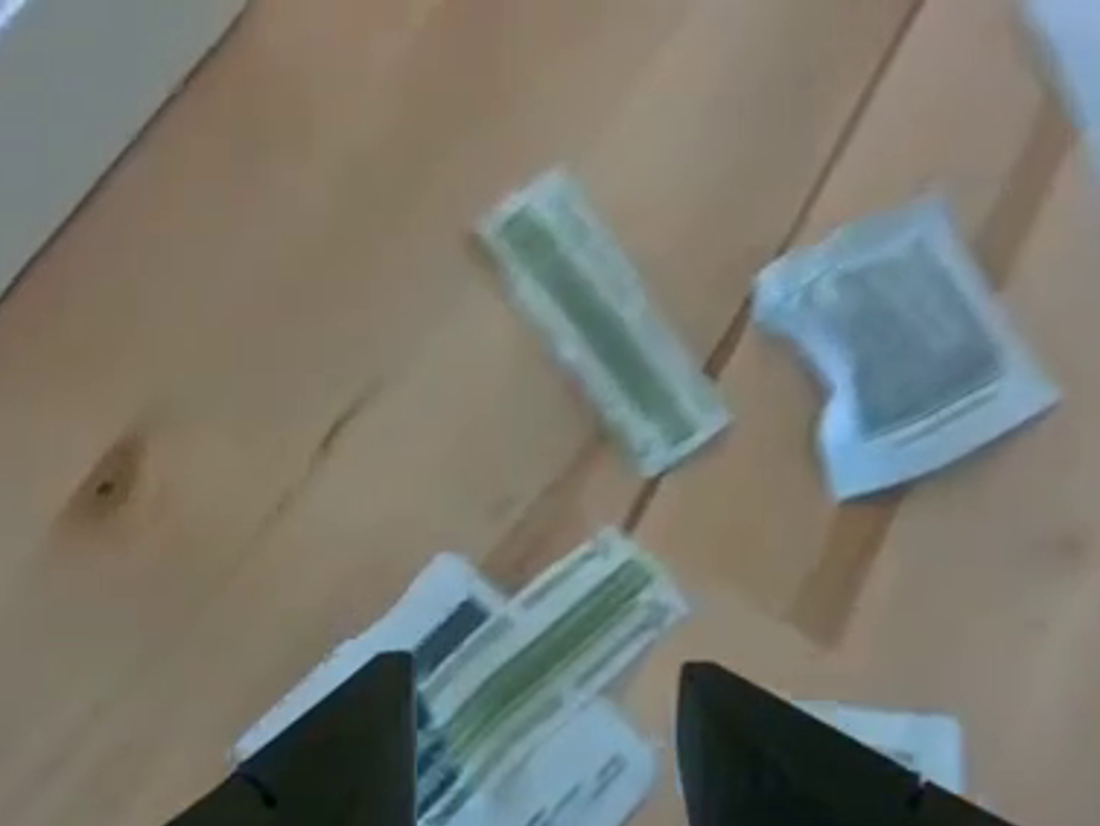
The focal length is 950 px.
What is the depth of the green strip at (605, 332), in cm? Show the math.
True size ~ 5.5 cm
Opposite edges: (512, 214), (690, 438)
Size in the image = sqrt((690 - 512)**2 + (438 - 214)**2) = 286 px
Depth = focal length * true size / size in the image = 950 * 5.5 / 286 = 18.3 cm
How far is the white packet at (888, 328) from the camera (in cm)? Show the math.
True size ~ 5.1 cm
Opposite edges: (840, 232), (954, 460)
Size in the image = sqrt((954 - 840)**2 + (460 - 232)**2) = 255 px
Depth = focal length * true size / size in the image = 950 * 5.1 / 255 = 19.0 cm
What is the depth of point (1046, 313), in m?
0.20
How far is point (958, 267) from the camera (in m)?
0.19
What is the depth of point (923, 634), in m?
0.18
